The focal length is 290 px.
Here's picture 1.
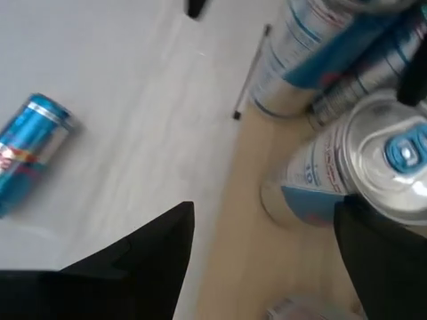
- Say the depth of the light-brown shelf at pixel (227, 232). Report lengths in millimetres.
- Approximately 211 mm
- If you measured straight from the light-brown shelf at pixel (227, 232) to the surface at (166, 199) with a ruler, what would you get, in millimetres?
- Approximately 163 mm
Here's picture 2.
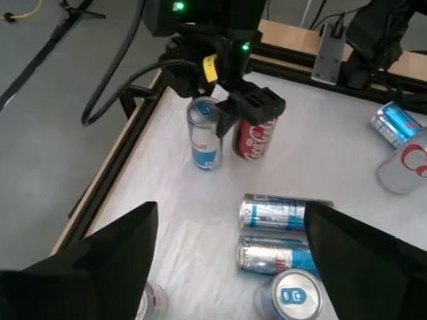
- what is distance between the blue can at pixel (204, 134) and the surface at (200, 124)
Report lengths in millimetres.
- Approximately 19 mm
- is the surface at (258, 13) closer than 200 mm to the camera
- No
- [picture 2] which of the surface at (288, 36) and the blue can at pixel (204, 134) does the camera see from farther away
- The surface at (288, 36)
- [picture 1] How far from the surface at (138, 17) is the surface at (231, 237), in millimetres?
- Approximately 349 mm
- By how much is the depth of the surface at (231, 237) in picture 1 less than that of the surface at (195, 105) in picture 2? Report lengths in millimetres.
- 200 mm
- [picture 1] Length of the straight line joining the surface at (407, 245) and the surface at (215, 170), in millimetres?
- Approximately 311 mm
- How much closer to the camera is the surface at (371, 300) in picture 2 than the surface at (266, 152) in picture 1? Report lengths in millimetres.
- 160 mm
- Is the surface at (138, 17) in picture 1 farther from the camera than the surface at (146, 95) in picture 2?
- No
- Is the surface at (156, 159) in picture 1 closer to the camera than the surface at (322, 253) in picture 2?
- No
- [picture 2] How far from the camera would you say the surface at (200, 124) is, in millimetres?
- Approximately 396 mm
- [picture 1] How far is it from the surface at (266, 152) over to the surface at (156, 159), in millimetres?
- Approximately 180 mm
